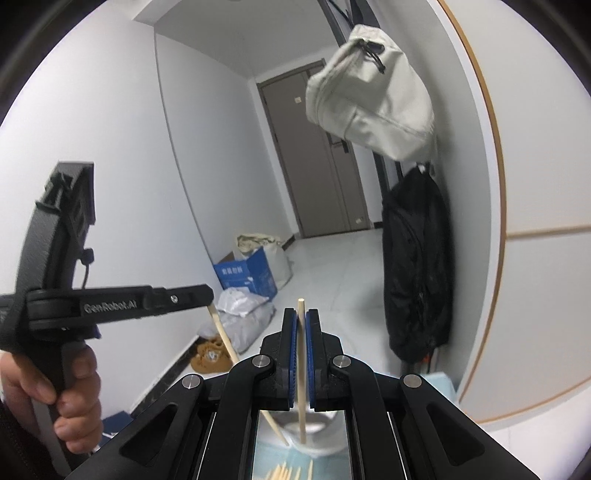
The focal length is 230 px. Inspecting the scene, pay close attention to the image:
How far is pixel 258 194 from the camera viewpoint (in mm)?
2165

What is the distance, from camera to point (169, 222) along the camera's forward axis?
118.0 centimetres

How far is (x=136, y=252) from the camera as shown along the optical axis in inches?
37.62

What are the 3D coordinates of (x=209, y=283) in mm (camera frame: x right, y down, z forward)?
(-622, 183, 1429)

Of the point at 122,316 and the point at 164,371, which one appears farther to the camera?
the point at 164,371

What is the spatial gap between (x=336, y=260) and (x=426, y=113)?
70.15 inches

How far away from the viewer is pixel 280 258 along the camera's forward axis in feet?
5.679

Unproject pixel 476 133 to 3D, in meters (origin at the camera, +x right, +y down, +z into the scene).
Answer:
(0.200, -0.141, 0.175)

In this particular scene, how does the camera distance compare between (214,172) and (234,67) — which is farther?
(234,67)

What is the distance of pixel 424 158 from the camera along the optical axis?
0.306 m

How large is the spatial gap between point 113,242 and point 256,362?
1187 mm

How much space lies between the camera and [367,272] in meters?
1.638

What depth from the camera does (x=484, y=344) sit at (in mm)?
264

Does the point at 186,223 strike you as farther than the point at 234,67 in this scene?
No

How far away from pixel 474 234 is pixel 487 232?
0.051 metres

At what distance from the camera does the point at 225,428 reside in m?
0.045

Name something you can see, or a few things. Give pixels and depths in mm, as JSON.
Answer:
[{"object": "holder", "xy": [313, 425], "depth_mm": 229}]

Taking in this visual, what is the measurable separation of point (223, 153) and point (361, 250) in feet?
4.893
